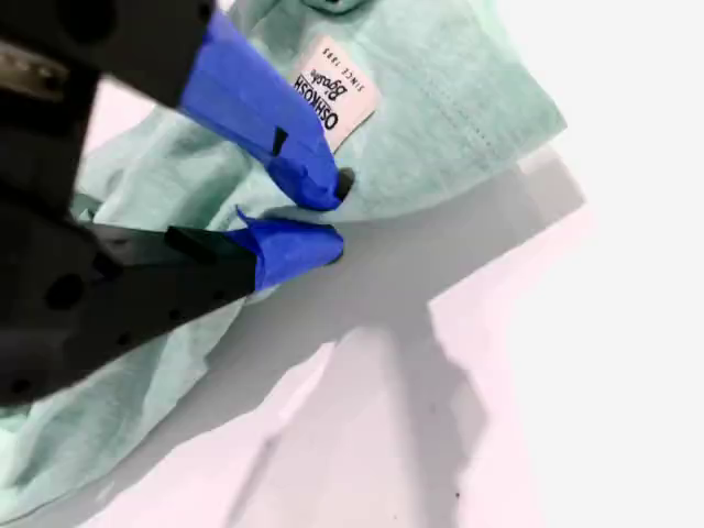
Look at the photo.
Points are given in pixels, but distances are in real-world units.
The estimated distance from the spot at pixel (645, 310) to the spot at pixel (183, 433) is 13.7 cm.
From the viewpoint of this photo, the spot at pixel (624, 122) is 13.8 cm away.
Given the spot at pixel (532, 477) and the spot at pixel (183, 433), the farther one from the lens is the spot at pixel (183, 433).
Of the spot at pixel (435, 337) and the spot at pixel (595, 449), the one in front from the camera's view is the spot at pixel (595, 449).
